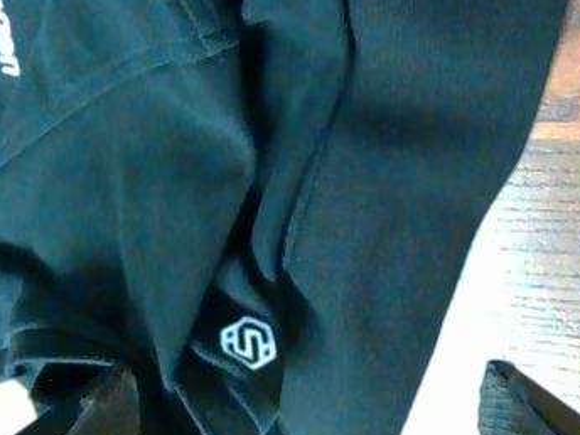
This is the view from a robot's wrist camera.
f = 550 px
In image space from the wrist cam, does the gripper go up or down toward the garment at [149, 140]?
up
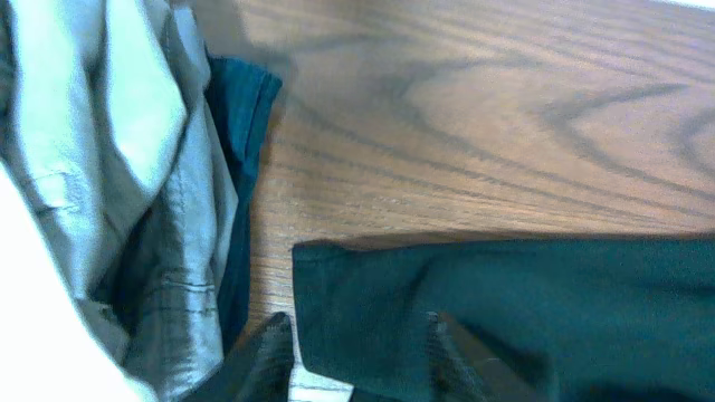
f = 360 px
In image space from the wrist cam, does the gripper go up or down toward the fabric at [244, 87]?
up
